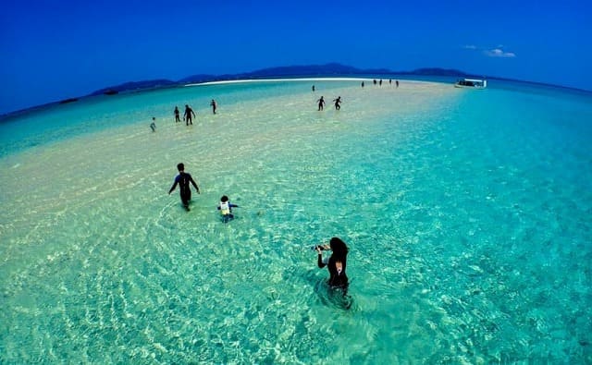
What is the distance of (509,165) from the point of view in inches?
655

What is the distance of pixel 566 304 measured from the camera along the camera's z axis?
702cm

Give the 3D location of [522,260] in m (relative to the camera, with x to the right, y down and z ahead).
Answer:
(5.52, 1.90, 8.56)

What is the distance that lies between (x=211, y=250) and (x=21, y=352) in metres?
4.29

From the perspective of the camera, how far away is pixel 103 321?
7.12 metres

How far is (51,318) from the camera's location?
7352mm

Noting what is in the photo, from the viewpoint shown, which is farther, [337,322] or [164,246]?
[164,246]

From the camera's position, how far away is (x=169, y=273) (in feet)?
28.3

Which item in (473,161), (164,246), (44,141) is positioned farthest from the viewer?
(44,141)

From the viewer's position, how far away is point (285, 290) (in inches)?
303

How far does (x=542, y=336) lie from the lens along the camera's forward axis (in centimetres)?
620

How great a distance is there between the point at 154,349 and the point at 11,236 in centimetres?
849

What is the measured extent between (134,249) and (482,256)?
30.2ft

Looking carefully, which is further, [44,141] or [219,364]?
[44,141]

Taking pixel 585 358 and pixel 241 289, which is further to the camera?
pixel 241 289

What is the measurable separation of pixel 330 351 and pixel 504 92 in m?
82.5

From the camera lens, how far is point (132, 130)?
104 feet

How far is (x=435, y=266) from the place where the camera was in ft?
27.2

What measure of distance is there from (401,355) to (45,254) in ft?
32.3

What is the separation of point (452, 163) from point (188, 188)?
12397mm

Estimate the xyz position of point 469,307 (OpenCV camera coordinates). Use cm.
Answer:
(343, 247, 694)

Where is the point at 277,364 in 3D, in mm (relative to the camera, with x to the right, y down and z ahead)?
(-320, 3079, 5926)

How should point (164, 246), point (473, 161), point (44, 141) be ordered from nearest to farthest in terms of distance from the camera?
1. point (164, 246)
2. point (473, 161)
3. point (44, 141)
